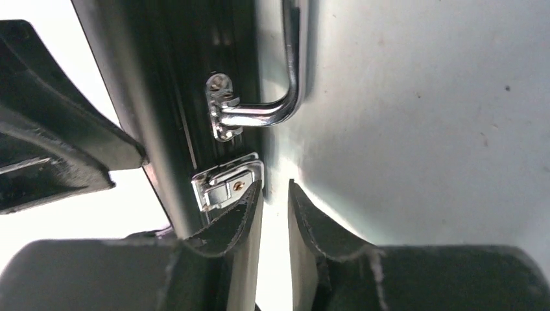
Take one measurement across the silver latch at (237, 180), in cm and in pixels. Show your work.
Actual span ≈ 4.2 cm
Opposite edges: (196, 196), (263, 171)
Span in pixels = √((263 − 196)² + (196 − 171)²) = 72 px
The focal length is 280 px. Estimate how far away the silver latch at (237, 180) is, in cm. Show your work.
Depth = focal length × actual span / span in pixels = 280 × 4.2 / 72 = 16.3 cm
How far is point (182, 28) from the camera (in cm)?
11.2
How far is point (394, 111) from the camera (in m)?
0.09
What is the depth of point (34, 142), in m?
0.14
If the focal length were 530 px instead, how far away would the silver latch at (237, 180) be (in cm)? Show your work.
Depth = focal length × actual span / span in pixels = 530 × 4.2 / 72 = 30.9 cm
